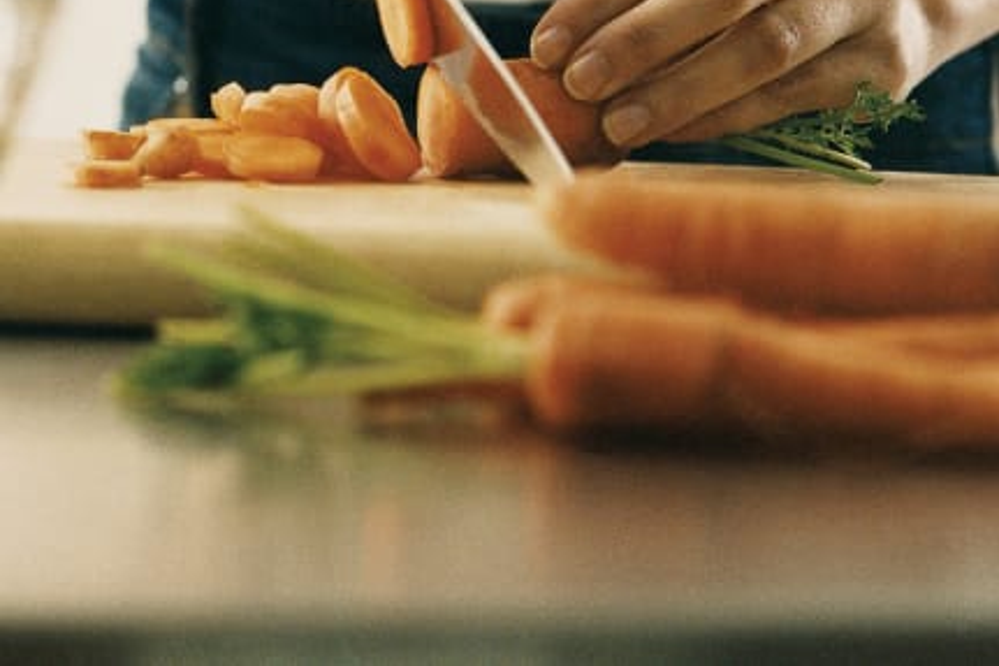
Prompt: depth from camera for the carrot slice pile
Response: ~92.7 cm

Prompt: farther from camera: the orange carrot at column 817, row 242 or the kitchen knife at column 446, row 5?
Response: The kitchen knife

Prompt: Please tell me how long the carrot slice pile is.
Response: ~11.7 cm

